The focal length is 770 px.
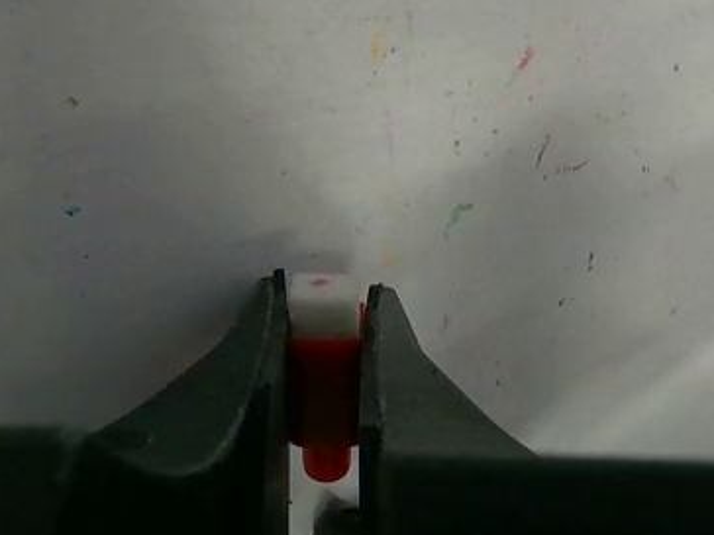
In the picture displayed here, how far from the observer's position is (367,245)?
0.17m

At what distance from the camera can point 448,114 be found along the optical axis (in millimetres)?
168

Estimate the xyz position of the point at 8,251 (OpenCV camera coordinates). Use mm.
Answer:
(-52, -2, 116)

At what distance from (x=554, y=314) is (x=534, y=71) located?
3.14 inches

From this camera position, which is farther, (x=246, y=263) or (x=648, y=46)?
(x=648, y=46)

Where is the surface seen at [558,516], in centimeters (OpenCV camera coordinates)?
(0.8, 1.0, 3.3)

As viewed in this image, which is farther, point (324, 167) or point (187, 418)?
point (324, 167)

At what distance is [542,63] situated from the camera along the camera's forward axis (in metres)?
0.18

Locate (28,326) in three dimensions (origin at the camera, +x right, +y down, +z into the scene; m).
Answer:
(-0.052, 0.009, 0.123)

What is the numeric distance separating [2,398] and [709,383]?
307mm

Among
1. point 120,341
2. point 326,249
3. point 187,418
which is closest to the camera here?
point 187,418

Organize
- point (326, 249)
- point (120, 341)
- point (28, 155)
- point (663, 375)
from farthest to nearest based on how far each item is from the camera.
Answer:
point (663, 375)
point (326, 249)
point (120, 341)
point (28, 155)

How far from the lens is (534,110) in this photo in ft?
0.61

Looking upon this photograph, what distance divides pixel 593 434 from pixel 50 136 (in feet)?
0.75

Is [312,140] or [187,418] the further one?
[312,140]

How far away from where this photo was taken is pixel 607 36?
19.5 cm

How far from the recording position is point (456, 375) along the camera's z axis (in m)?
0.21

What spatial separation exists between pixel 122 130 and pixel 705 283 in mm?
250

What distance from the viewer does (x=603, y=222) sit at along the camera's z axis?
0.23m

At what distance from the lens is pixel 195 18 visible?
0.12 meters

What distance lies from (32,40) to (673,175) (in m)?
0.21

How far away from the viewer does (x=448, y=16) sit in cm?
15.6

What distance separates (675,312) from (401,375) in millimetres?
224
